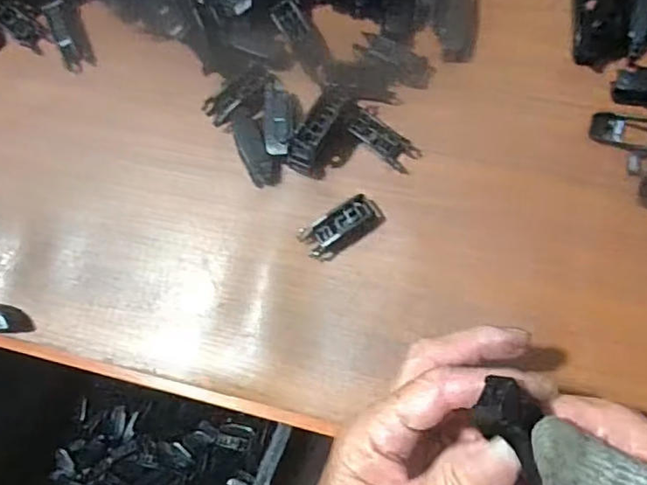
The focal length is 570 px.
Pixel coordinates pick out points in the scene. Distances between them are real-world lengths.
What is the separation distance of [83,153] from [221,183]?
0.10m

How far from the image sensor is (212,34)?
14.52 inches

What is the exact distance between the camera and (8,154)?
1.311 feet

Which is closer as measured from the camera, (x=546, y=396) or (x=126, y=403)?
(x=546, y=396)

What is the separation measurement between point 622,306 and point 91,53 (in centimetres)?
38.9

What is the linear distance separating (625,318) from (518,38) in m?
0.19

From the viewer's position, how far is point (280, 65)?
0.38 meters

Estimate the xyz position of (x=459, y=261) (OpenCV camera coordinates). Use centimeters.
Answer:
(8.3, 1.2, 34.3)

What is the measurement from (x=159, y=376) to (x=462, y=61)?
0.912ft

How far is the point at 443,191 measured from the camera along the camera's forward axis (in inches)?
13.91

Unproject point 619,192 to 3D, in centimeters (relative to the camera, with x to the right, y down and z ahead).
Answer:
(17.9, -3.0, 33.7)

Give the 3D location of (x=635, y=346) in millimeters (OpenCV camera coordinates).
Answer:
(182, 61, 321)

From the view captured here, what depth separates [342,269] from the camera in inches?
13.87

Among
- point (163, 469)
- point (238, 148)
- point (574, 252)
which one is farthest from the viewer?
point (163, 469)

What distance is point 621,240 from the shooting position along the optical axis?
1.096 ft

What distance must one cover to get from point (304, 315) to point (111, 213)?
5.78 inches

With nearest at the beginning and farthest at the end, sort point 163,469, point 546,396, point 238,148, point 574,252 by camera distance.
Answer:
1. point 546,396
2. point 574,252
3. point 238,148
4. point 163,469

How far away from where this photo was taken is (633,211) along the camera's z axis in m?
0.33

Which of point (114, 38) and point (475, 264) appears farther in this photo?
point (114, 38)

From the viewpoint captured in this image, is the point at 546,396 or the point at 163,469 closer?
the point at 546,396

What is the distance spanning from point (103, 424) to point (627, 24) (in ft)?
2.97

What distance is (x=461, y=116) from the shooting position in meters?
0.36

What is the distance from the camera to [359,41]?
1.214 ft
